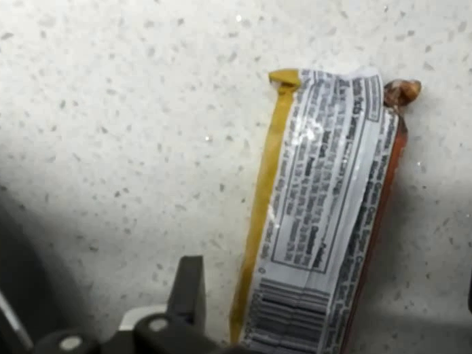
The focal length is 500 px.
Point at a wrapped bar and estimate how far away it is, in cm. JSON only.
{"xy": [318, 208], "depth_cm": 15.5}
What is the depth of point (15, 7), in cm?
16.9
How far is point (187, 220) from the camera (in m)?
0.184
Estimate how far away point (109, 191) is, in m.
0.182
